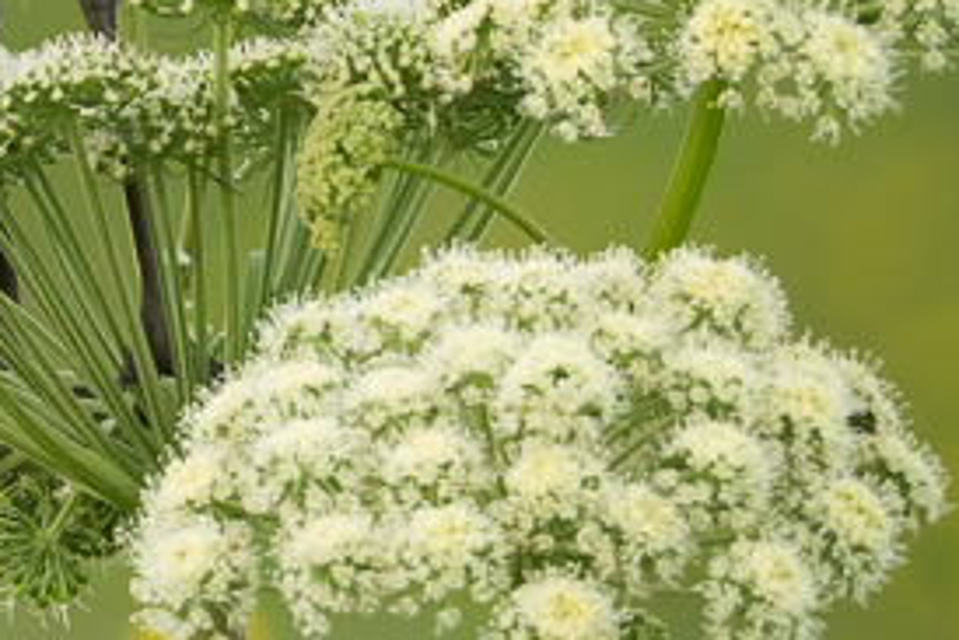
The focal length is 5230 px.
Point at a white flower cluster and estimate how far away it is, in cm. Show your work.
Location: (540, 463)
Endpoints: (155, 484), (918, 449)
Apparent size = √((918 - 155)² + (484 - 449)²) = 764 px
Actual size ≈ 15.6 cm
Depth = focal length · actual size / apparent size = 5230 · 15.6 / 764 = 106.8 cm
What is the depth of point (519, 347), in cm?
107.1
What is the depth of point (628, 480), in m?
1.078
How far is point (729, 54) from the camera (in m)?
1.101
